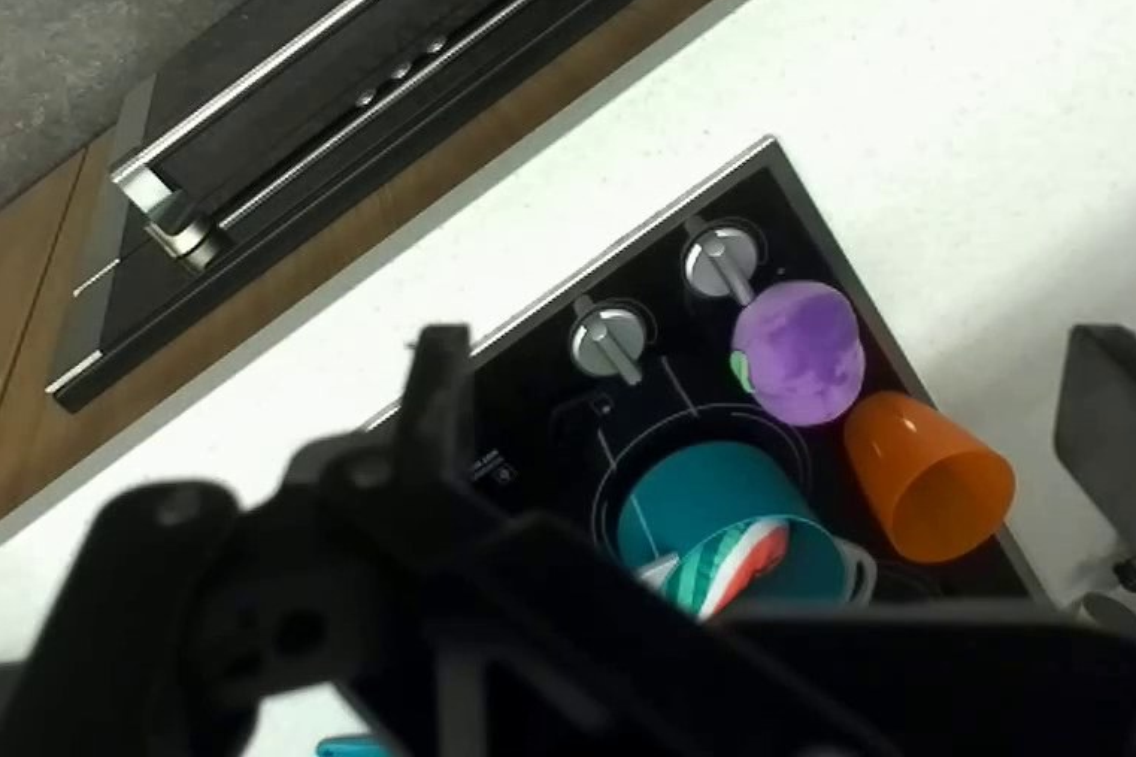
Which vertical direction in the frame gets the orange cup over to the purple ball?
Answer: Up
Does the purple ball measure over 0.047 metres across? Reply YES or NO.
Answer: YES
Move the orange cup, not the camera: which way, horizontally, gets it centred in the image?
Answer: Left
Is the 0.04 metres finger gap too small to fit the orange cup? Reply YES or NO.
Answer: YES
